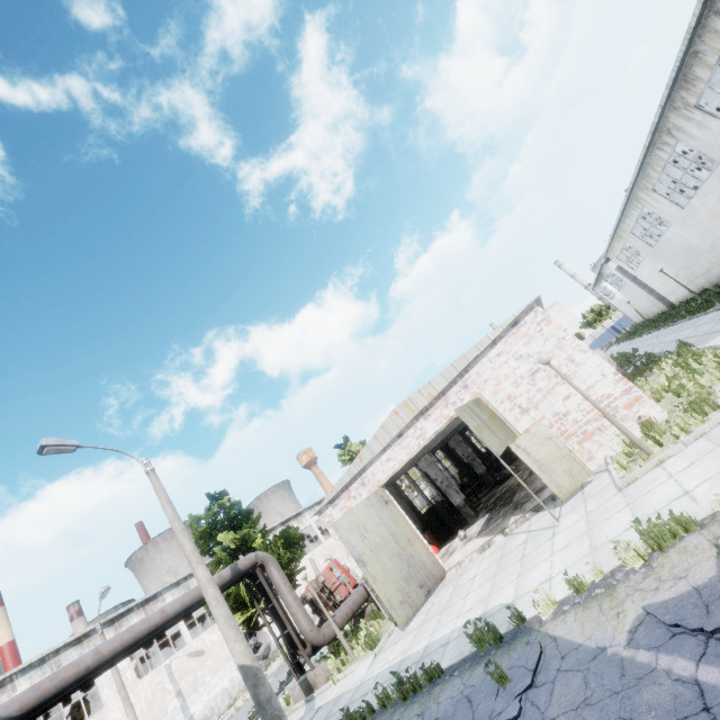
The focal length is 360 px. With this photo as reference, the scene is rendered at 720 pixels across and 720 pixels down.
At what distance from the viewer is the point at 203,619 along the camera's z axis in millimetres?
45750

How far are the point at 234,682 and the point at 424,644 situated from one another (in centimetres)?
2769

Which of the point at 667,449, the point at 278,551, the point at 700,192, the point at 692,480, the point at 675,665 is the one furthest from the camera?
the point at 700,192

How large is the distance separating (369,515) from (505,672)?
8253 millimetres

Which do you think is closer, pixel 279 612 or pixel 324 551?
pixel 279 612

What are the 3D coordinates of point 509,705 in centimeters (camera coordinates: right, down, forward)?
(210, 488, 508)

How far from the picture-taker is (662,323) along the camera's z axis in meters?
29.0

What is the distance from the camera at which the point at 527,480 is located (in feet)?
55.1

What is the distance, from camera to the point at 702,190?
59.9ft

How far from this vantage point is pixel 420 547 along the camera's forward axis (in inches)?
538

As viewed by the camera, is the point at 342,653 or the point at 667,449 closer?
the point at 667,449

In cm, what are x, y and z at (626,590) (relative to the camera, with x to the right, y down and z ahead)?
(394, 341, 533)

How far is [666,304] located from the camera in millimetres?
36625

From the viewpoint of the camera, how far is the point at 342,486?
15.4m

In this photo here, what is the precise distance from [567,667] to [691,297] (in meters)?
35.8

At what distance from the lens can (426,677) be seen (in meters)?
7.33

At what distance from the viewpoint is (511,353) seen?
40.7 feet

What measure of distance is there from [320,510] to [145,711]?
70.7 feet

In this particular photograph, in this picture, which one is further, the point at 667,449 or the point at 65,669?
the point at 65,669

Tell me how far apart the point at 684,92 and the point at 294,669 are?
2728cm

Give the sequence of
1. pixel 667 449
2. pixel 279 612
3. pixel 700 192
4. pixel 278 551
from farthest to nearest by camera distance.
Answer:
pixel 700 192 → pixel 278 551 → pixel 279 612 → pixel 667 449

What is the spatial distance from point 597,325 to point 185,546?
286ft

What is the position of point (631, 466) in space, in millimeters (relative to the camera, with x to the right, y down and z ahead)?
(6957, 2722, 9219)
